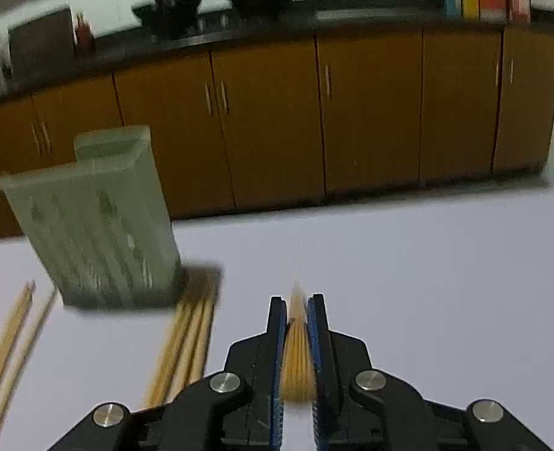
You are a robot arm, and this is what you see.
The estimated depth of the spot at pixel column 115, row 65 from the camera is 123.2 cm.
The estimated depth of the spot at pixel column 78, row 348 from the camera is 29.3 cm.
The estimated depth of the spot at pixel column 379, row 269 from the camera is 34.4 cm.
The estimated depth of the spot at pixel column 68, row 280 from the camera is 31.6 cm.
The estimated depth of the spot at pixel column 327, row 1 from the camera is 163.5 cm.
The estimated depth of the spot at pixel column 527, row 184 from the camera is 157.0 cm.
